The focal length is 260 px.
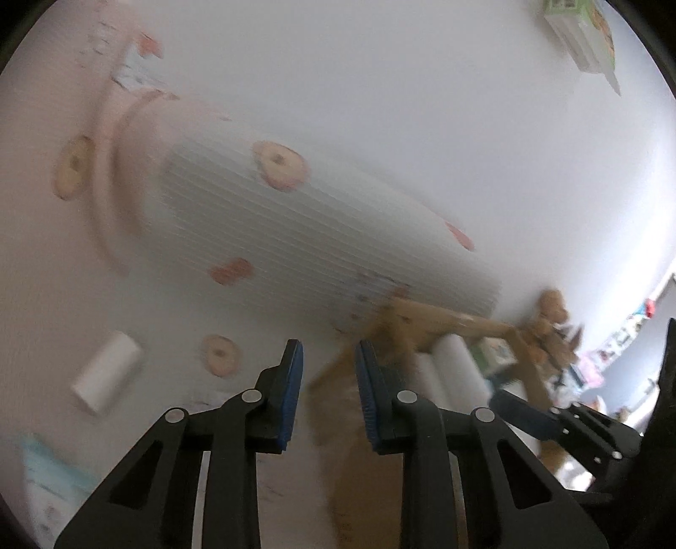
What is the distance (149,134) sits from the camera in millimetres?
184

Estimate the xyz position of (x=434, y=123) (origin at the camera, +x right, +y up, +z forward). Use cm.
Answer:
(15.7, 24.8, 33.2)

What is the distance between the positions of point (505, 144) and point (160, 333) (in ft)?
2.124

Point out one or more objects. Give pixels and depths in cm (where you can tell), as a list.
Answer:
- patterned bed cover (178, 296): 32.0 cm
- pale blue packet (51, 473)

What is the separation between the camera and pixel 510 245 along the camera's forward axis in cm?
51.3

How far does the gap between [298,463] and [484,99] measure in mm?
613

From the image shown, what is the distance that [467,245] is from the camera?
35.6cm

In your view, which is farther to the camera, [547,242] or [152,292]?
[547,242]

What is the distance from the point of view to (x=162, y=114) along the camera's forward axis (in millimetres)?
187

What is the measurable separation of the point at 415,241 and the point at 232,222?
0.223 metres

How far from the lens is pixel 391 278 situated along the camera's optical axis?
1.128 ft

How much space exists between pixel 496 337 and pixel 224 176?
1.486ft

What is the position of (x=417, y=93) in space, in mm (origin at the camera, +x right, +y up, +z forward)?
(124, 283, 301)

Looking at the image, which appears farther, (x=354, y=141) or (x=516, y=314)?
(x=516, y=314)

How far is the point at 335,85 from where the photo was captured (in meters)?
0.286

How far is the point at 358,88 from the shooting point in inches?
11.52

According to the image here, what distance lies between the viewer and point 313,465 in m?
0.267
